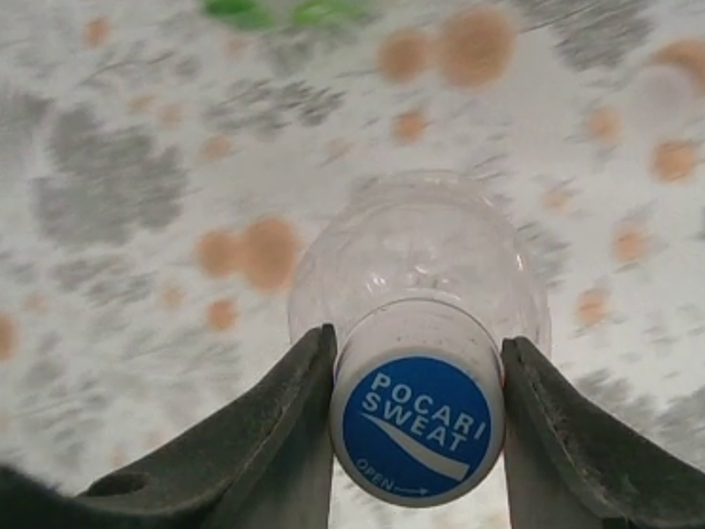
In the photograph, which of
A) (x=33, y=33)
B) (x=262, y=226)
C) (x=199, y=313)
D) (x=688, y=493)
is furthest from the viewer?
(x=33, y=33)

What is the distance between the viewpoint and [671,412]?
1.074 feet

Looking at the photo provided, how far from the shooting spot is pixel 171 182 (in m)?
0.50

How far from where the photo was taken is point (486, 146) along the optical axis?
0.37 metres

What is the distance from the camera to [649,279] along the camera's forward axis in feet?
1.08

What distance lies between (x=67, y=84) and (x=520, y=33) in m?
0.35

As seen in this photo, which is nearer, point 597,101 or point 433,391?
point 433,391

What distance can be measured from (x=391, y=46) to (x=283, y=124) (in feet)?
0.27

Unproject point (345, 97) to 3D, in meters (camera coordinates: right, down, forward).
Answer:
(-0.003, -0.094, 0.419)

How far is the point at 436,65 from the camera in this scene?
385 mm

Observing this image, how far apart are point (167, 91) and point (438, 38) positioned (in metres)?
0.20

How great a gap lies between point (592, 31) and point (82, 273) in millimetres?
391

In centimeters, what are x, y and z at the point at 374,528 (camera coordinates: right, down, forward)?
(1.3, 14.9, 42.4)

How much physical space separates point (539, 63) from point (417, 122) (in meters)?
0.07

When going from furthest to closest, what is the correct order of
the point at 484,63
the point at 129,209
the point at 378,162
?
the point at 129,209, the point at 378,162, the point at 484,63

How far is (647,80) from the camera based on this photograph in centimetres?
32.6

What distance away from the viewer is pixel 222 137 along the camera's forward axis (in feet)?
1.55

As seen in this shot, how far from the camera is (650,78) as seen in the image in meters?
0.33

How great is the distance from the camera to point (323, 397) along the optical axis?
119 millimetres

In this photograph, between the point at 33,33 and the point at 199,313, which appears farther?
the point at 33,33

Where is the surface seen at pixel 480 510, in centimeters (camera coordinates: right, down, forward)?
(6.7, 12.8, 38.6)

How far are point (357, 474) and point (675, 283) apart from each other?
249 millimetres

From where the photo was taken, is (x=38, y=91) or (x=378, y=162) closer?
(x=378, y=162)
